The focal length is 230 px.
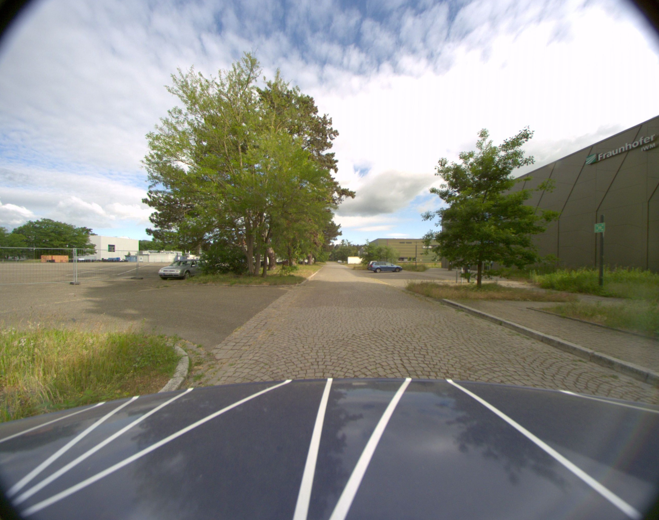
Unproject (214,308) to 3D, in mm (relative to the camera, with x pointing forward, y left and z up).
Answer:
(7739, 3818, -1621)

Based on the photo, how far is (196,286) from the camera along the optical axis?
1348 centimetres

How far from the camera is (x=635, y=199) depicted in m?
14.7

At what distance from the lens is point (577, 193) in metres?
18.1

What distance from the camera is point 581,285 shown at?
10932 millimetres

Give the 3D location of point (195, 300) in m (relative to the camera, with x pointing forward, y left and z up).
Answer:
(8.95, 5.13, -1.56)

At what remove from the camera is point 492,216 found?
10447 millimetres

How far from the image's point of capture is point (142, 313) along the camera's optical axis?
276 inches

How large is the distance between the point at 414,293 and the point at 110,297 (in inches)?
543

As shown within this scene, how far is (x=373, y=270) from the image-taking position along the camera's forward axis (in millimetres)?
31337

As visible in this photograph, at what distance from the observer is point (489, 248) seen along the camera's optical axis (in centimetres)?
992

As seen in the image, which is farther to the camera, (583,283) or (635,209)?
(635,209)

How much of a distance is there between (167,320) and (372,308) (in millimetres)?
6131

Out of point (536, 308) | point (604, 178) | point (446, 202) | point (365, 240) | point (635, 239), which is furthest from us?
point (365, 240)

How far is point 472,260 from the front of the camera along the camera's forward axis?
1021cm

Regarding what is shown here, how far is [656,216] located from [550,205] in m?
7.05

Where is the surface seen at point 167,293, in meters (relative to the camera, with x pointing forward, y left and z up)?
(11.02, 7.67, -1.60)

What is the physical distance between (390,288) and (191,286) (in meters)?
12.0

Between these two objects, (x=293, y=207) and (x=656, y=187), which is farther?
(x=656, y=187)

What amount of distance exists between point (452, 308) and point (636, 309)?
4173 mm

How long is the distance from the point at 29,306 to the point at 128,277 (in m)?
12.9

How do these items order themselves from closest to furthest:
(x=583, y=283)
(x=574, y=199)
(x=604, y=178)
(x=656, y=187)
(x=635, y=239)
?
1. (x=583, y=283)
2. (x=656, y=187)
3. (x=635, y=239)
4. (x=604, y=178)
5. (x=574, y=199)
